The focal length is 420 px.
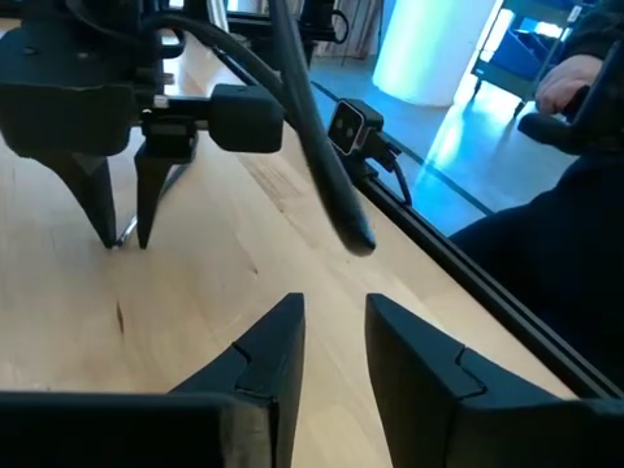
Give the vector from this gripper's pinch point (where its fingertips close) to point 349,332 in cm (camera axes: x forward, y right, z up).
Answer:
(14.7, 1.7, -4.0)

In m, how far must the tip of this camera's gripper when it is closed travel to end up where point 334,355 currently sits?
0.140

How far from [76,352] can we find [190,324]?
5.8cm

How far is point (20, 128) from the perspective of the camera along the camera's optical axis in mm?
160

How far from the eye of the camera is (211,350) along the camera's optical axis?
0.733ft

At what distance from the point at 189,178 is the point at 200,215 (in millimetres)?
51

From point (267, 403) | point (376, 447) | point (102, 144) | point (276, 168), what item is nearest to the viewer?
point (267, 403)

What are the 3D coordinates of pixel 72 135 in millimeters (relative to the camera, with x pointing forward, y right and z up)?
(165, -97, 40)

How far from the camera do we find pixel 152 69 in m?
0.201

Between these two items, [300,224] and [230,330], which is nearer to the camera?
[230,330]

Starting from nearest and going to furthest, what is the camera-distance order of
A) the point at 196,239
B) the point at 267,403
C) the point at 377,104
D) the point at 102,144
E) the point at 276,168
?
the point at 267,403, the point at 102,144, the point at 196,239, the point at 276,168, the point at 377,104

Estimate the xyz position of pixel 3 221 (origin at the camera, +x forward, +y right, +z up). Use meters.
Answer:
(0.261, -0.200, 0.008)

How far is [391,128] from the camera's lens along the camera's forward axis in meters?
2.977

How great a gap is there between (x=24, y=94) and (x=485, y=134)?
138.34 inches

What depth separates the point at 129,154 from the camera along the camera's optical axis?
357 mm

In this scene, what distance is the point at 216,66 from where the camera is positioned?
1.916 feet

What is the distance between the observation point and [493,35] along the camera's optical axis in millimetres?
3620

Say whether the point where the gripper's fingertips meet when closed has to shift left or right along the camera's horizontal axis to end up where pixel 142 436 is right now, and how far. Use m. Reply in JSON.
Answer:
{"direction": "left", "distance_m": 0.020}

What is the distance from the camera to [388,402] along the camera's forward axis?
8.6 cm

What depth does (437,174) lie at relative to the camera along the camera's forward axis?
2.524 metres

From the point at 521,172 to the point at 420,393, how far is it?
310.2 centimetres

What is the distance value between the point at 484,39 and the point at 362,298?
3946 mm

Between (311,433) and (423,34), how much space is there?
3.481m

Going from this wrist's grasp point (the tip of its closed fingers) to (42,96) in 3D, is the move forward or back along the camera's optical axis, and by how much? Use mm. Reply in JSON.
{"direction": "forward", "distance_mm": 44}

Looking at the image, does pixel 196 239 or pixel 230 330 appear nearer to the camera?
pixel 230 330

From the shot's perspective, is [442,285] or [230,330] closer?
[230,330]

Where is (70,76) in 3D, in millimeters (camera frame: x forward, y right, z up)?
(159, -94, 61)
